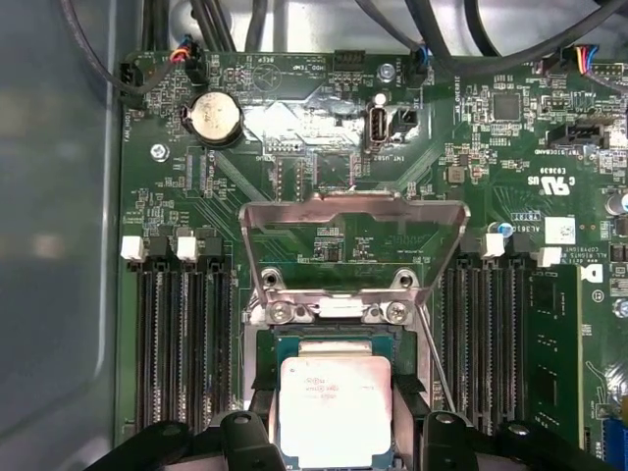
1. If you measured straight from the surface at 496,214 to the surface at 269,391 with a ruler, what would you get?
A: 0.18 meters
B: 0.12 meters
B
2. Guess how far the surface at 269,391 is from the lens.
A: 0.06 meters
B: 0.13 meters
B
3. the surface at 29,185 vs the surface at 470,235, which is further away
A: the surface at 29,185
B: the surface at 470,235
B
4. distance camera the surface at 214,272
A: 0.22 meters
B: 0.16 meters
B
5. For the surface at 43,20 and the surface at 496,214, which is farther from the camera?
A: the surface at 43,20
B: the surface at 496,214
B
